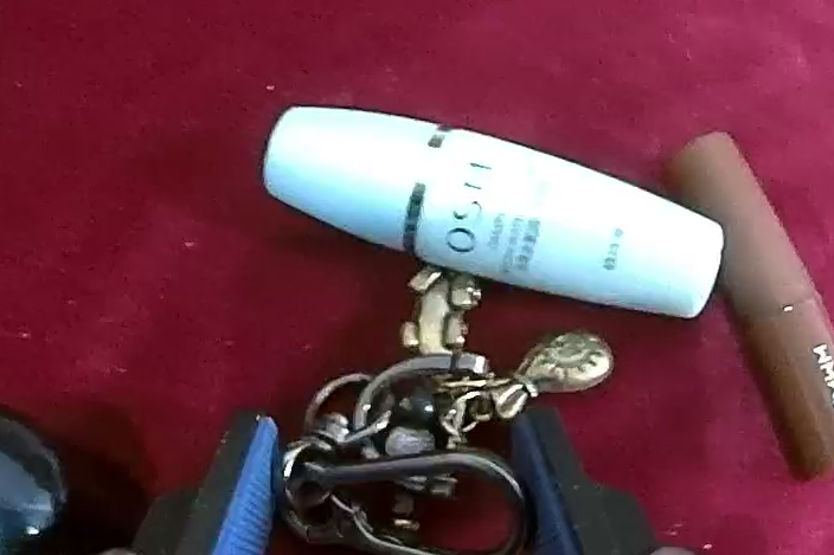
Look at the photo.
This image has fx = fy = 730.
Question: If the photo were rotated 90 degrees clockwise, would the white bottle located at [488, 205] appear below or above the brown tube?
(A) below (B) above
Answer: B

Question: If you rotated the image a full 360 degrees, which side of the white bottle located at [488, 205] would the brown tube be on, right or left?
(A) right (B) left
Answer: A

